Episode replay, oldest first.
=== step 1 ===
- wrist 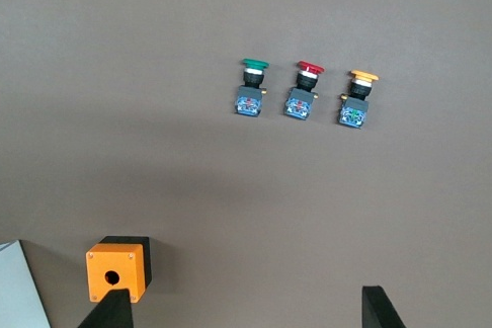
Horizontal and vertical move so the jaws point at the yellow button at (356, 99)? right 5.2 inches, up 3.4 inches
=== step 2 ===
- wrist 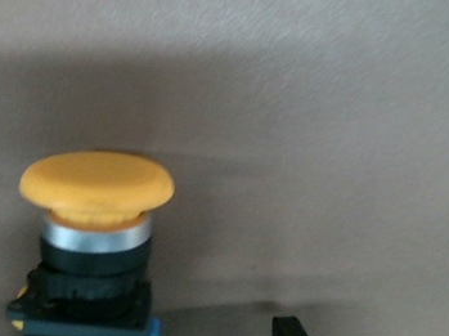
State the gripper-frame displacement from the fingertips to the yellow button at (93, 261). left 0.2 inches, up 1.4 inches, back 1.3 inches
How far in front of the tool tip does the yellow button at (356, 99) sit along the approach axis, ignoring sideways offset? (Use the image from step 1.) 15.5 inches
